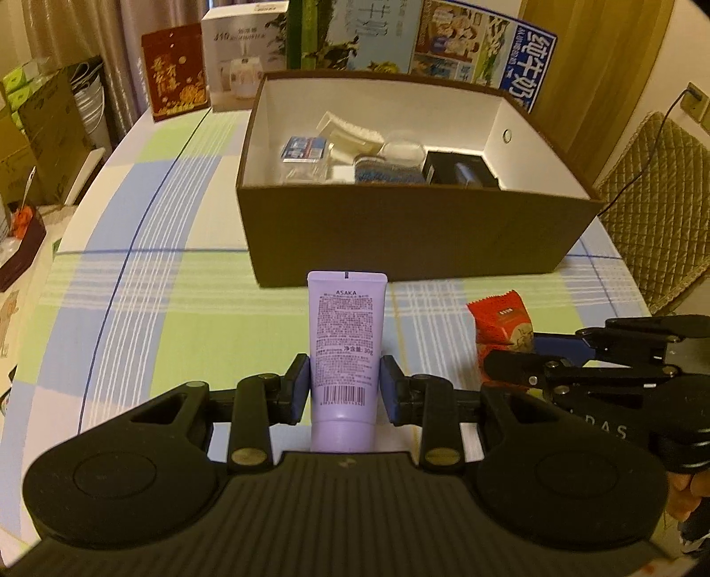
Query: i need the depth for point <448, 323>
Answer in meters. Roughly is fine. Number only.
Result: 0.30
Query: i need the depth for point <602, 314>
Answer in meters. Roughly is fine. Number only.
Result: 0.32
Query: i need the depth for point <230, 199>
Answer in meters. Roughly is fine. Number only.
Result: 0.37
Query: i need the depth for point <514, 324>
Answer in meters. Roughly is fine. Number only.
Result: 0.18
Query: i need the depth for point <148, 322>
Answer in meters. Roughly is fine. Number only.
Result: 0.27
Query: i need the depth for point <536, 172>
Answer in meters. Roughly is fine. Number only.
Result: 0.35
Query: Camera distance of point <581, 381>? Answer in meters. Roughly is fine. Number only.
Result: 0.11
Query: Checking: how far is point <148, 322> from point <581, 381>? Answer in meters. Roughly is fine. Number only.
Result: 0.33
